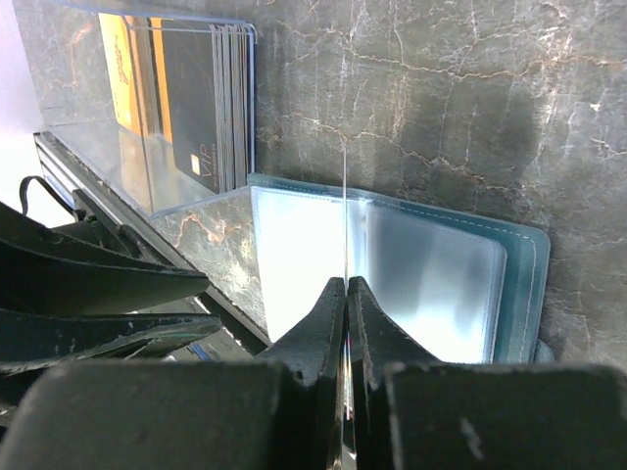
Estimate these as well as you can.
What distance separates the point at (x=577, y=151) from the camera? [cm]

It's 11.7 centimetres away.

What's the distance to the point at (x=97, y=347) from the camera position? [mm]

Around 170 millimetres.

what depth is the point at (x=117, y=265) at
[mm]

It's roughly 201 millimetres from the lens.

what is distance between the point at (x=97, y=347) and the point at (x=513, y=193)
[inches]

Best guess: 6.5 inches.

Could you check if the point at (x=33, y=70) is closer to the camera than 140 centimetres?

yes

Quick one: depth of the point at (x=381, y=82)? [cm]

Looks like 16.5 centimetres.

